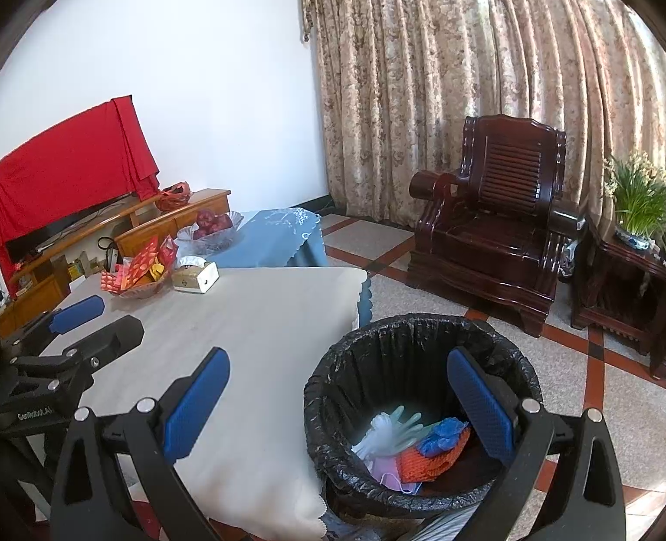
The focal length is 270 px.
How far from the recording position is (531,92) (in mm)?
1021

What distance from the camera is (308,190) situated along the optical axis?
2.668 meters

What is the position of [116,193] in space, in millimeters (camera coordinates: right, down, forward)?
(-1279, -464, 1138)

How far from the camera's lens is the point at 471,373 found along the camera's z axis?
0.289 ft

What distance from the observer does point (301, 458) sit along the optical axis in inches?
10.88

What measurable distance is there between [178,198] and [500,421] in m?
1.758

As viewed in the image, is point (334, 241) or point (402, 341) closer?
point (402, 341)

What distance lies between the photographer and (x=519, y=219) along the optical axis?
131.0 cm

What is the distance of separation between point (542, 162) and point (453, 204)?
664 millimetres

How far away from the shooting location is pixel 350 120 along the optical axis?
6.836 feet

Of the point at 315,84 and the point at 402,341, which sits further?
the point at 315,84

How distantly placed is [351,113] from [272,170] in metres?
0.882

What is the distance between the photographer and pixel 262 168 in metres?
2.204

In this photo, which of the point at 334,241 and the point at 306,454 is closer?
the point at 306,454

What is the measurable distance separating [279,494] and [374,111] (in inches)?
92.81

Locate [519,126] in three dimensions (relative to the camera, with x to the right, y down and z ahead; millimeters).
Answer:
(1126, -892, 1150)

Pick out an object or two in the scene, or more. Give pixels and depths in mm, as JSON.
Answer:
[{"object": "trash", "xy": [418, 446], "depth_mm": 407}, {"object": "armchair", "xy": [490, 218], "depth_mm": 1365}, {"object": "black-lined bin", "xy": [382, 340], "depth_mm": 439}, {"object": "table", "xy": [260, 322], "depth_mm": 528}]

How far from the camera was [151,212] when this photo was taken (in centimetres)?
139.3
